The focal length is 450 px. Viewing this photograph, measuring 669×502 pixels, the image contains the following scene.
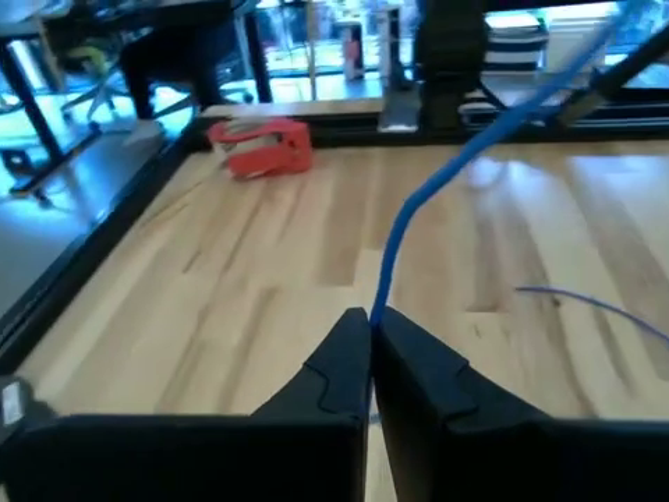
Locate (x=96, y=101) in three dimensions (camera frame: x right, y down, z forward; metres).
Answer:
(-1.726, -1.088, 3.213)

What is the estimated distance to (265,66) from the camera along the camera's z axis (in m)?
2.295

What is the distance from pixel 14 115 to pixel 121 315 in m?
3.922

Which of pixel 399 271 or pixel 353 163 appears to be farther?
pixel 353 163

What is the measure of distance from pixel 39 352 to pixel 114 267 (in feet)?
0.381

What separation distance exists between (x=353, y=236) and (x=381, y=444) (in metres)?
0.229

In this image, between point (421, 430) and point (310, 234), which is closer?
point (421, 430)

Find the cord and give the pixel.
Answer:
(377, 320)

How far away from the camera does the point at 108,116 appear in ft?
10.602

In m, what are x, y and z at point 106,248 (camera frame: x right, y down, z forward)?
(-0.254, -0.002, 0.494)

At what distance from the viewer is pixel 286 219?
0.512 m

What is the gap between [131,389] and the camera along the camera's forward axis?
0.345 metres

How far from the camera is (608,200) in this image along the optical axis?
48.1 cm

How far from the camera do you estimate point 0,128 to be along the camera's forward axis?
3.265 m

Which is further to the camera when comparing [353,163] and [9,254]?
[9,254]

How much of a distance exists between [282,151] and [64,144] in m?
2.960

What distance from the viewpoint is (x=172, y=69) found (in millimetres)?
2603

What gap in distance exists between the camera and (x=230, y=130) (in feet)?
1.935
